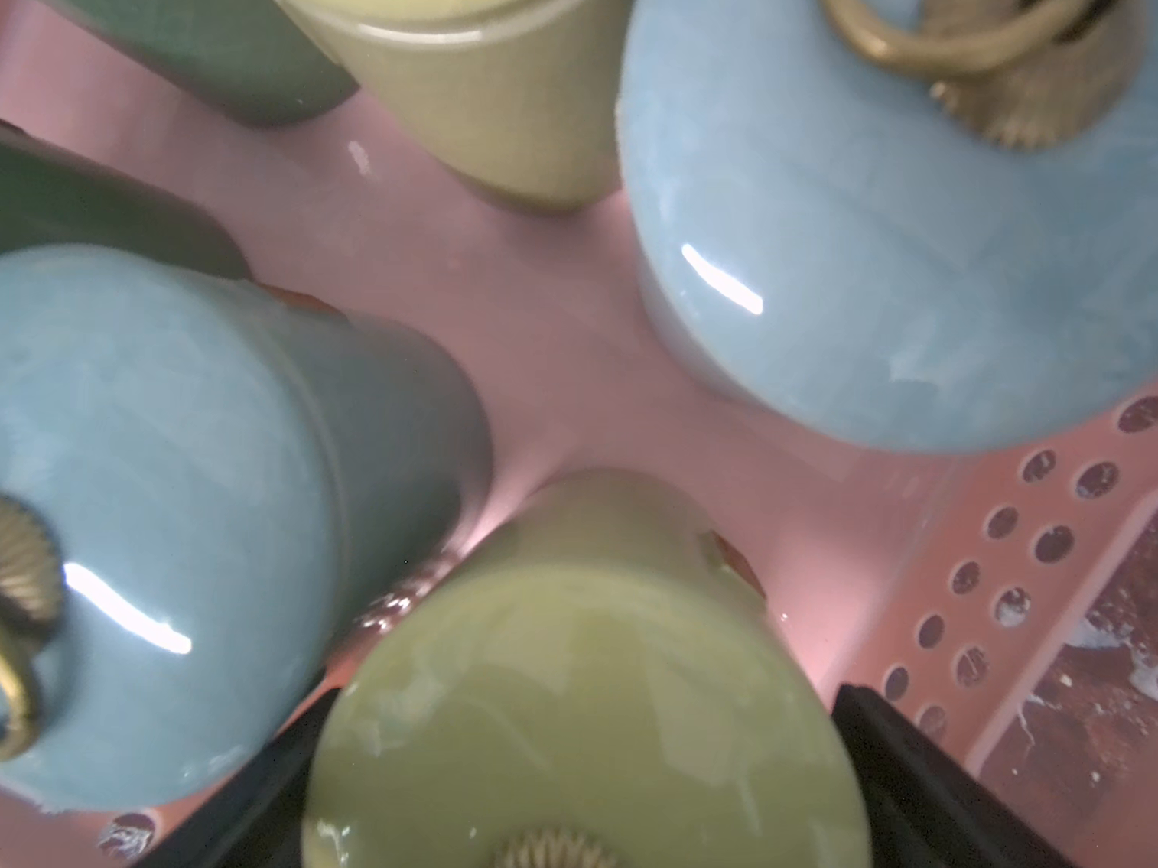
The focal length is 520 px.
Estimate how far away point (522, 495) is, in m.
0.16
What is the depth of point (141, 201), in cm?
13.5
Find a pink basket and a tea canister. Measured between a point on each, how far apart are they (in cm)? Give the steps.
Pink basket: pixel (1121, 666), depth ≈ 14.6 cm
Tea canister: pixel (173, 462), depth ≈ 6.8 cm
Offset in the image plane ≈ 21.4 cm
Depth offset = 14.6 − 6.8 = 7.8 cm
Total distance = √(offset in the image plane² + depth offset²) = √(21.4² + 7.8²) = 22.8 cm
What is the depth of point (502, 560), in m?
0.07
